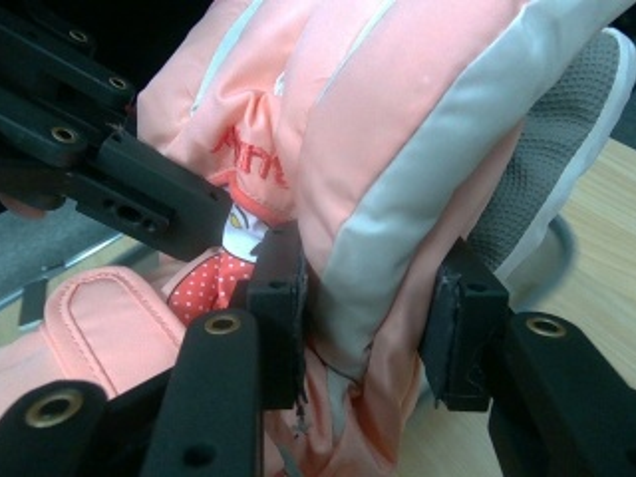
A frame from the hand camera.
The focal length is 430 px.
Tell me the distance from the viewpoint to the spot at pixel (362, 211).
about 7.2cm

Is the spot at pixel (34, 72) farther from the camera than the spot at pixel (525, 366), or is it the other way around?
the spot at pixel (34, 72)

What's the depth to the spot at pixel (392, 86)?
about 6.6cm

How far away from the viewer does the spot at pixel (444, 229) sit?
about 8.0cm

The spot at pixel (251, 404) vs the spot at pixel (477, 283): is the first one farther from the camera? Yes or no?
no

